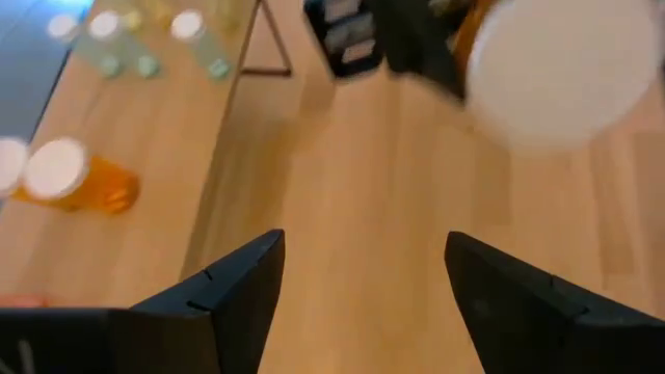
**In a Cartesian frame with y pointing up over the image, would subtracting the y of the bottle at (65, 32) from the y of the white cap at (58, 164) give a positive or negative number?**
negative

**Swinging the camera left or right: which one points it more away from the white cap at (58, 164)?**
right

